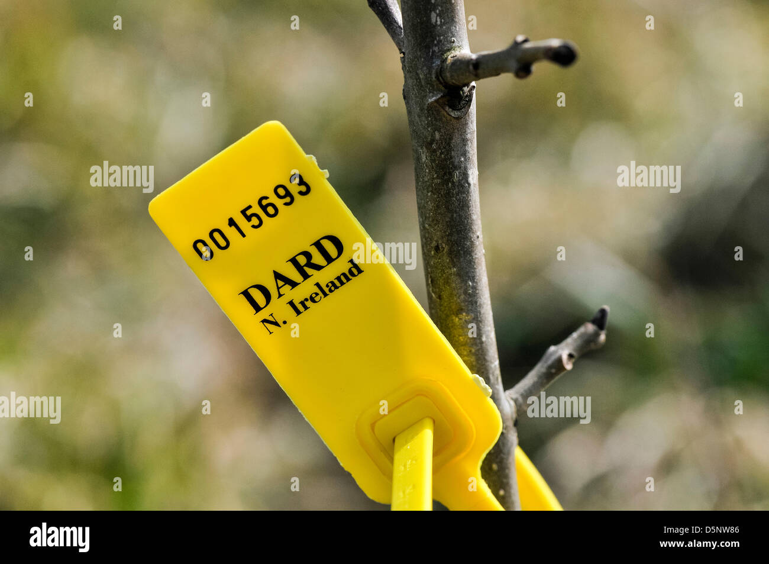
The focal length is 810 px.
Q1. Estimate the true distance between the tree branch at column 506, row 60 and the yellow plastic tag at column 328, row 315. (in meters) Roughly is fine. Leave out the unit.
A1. 0.06

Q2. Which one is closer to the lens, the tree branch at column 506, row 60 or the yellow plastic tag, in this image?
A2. tree branch

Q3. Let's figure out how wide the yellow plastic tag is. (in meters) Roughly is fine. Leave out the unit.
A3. 0.03

